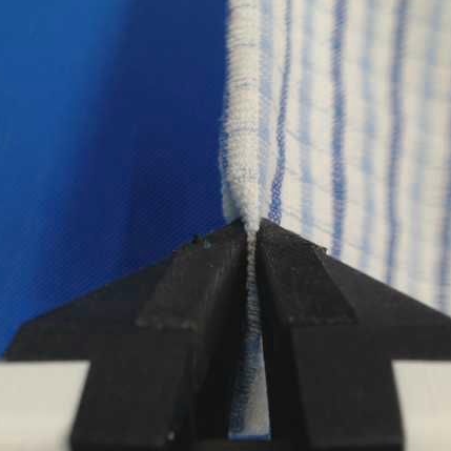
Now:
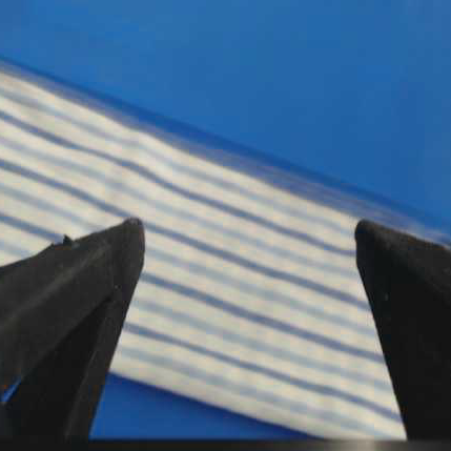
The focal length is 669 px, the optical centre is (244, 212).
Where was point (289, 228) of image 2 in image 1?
out of view
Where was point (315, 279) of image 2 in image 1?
out of view
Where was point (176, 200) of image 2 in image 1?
out of view
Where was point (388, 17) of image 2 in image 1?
out of view
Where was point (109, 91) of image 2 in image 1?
out of view
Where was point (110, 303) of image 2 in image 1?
on the gripper
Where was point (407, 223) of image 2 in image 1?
out of view
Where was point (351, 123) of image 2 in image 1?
out of view
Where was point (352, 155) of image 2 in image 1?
out of view
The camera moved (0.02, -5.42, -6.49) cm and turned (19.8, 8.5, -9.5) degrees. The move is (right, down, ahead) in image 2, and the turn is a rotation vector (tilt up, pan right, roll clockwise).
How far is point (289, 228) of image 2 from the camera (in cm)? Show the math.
Match in image 1: out of view, so can't triangulate
Depth: about 36.1 cm
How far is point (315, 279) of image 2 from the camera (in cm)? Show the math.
Match in image 1: out of view, so can't triangulate
Depth: about 34.9 cm
